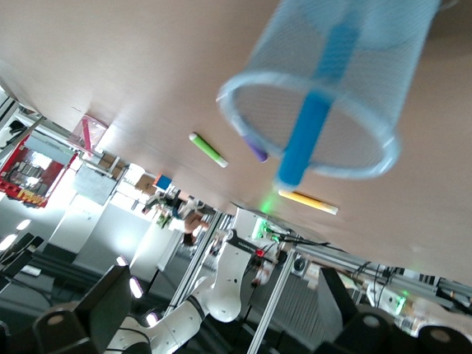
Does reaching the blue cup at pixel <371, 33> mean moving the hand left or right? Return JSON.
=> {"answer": "right"}
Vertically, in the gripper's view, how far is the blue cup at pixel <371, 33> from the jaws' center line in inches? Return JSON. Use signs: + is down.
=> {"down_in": -4.5}
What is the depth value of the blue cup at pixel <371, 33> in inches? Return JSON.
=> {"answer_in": 5.1}
